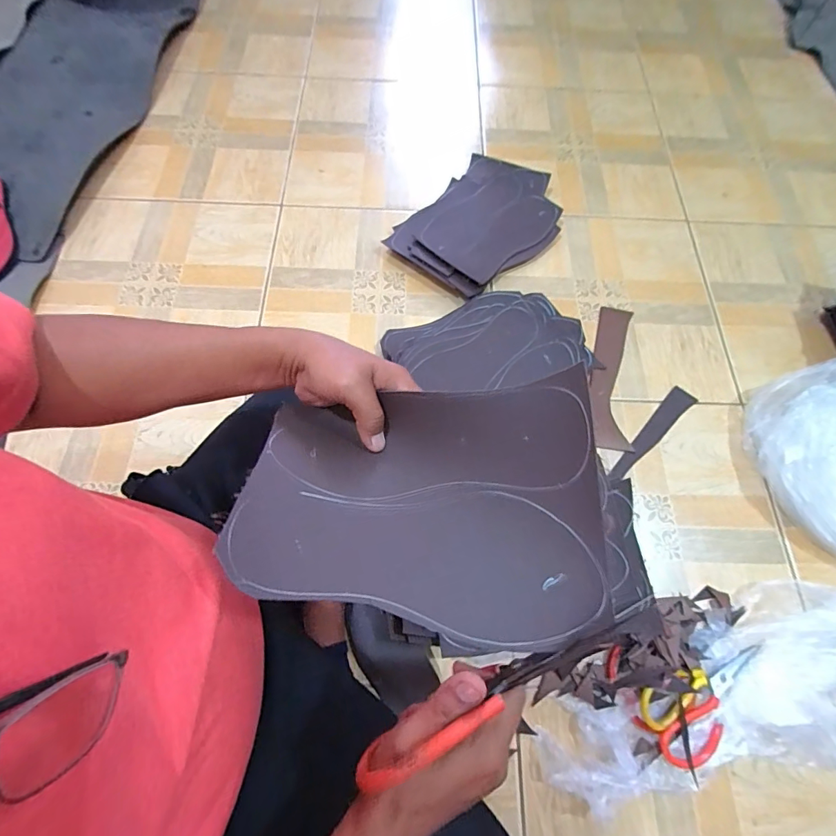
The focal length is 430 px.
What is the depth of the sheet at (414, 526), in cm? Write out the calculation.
Endpoints: (219, 534), (606, 534)
Actual size: about 27.3 cm
Apparent size = 606 - 219 = 387 px
Distance from the camera = focal length * actual size / apparent size = 430 * 27.3 / 387 = 30.3 cm
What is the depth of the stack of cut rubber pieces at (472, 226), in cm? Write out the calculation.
Endpoints: (429, 276), (542, 171)
Actual size: about 29.2 cm
Apparent size = sqrt((542 - 429)^2 + (276 - 171)^2) = 154 px
Distance from the camera = focal length * actual size / apparent size = 430 * 29.2 / 154 = 81.5 cm
